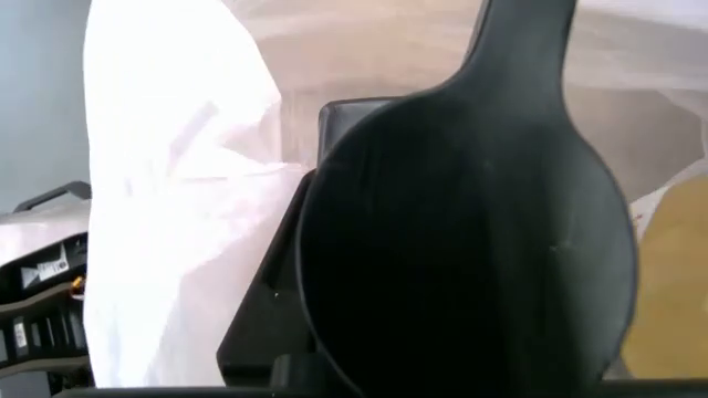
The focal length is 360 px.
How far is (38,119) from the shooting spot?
106.3cm

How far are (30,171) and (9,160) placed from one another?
3.33 inches

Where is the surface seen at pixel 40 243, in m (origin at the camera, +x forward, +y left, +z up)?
(0.708, 0.627, -0.095)

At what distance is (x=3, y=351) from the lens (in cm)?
62.4

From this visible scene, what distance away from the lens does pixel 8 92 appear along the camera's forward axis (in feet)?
3.60

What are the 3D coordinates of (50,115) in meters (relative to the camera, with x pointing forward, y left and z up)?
(1.062, 0.910, 0.242)

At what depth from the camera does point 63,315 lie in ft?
2.23

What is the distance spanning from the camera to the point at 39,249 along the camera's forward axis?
71.2 centimetres

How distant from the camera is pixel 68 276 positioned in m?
0.70

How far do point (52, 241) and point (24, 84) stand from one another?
71.1 cm

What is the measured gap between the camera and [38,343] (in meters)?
0.65

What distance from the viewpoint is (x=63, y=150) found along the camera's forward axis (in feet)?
3.37

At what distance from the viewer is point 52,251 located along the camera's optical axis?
2.356 feet

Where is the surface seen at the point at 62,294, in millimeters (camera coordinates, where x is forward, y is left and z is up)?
(682, 562, -189)
